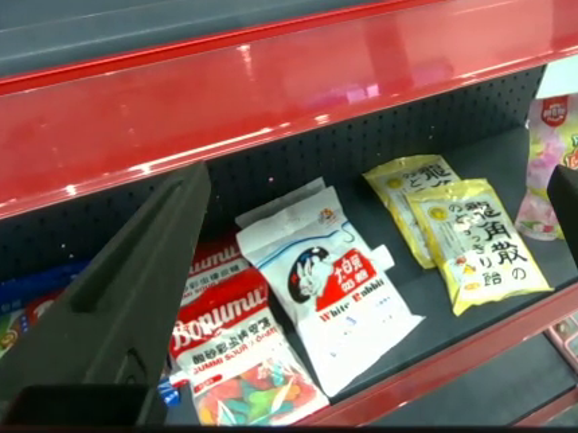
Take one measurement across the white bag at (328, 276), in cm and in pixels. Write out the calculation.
Physical size ≈ 21.4 cm
Opposite edges: (288, 208), (377, 358)
Apparent size = √((377 − 288)² + (358 − 208)²) = 174 px
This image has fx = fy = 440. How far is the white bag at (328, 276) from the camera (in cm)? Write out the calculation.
Depth = focal length × physical size ÷ apparent size = 440 × 21.4 ÷ 174 = 54.1 cm
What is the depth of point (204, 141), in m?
0.159
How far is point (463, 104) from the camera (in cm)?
69.3
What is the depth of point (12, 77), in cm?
13.5
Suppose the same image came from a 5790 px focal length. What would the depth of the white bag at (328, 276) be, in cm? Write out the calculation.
Depth = focal length × physical size ÷ apparent size = 5790 × 21.4 ÷ 174 = 712.1 cm
